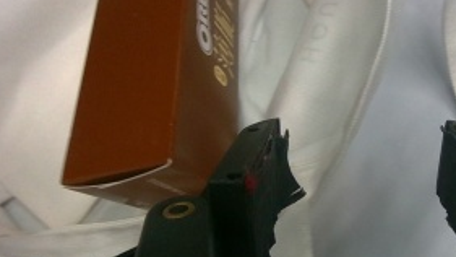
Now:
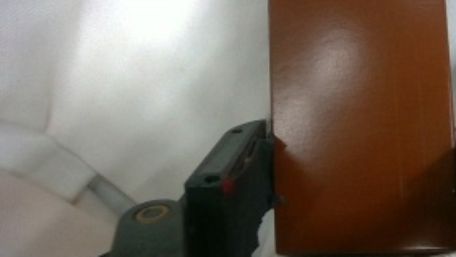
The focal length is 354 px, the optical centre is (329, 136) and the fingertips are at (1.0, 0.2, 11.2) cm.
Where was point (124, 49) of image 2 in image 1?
[45, 107]
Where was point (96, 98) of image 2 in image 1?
[20, 139]
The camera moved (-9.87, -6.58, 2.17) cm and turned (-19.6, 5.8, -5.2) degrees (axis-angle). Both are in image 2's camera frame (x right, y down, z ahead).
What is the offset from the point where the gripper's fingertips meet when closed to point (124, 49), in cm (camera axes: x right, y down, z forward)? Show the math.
Same point in image 1: (45, 107)
Lens distortion: small
Without the rotation = (45, 107) rotated by (19.6, -5.8, 5.2) degrees = (-47, -69)
Parallax in x = -47 - 124 = -171 px
Pixels from centre = -47 - 329 = -376 px
Depth = (focal length * move right - pixels from centre * move ahead) / parallax = (354 * (-9.87) - (-376) * 2.17) / (-171) = (-3493.98 - (-815.92)) / (-171) = -2678.06 / (-171) = 15.7 cm
Right of the camera ~ -9.3 cm
Down from the camera ~ -3.9 cm
From the fingertips = (right, down, depth) - fingertips = (-9.3, -3.9, 15.7) - (1.0, 0.2, 11.2) = (-10.3, -4.1, 4.5) cm
Between the fingers? no
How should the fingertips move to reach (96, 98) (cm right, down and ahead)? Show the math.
Same point in image 1: (20, 139)
Lens distortion: small
Without the rotation = (20, 139) rotated by (19.6, -5.8, 5.2) degrees = (-71, -30)
Parallax in x = -71 - 96 = -167 px
Pixels from centre = -71 - 329 = -400 px
Depth = (focal length * move right - pixels from centre * move ahead) / parallax = (354 * (-9.87) - (-400) * 2.17) / (-167) = (-3493.98 - (-868)) / (-167) = -2625.98 / (-167) = 15.7 cm
Right of the camera ~ -10.5 cm
Down from the camera ~ -1.7 cm
From the fingertips = (right, down, depth) - fingertips = (-10.5, -1.7, 15.7) - (1.0, 0.2, 11.2) = (-11.5, -1.9, 4.5) cm
Between the fingers? no
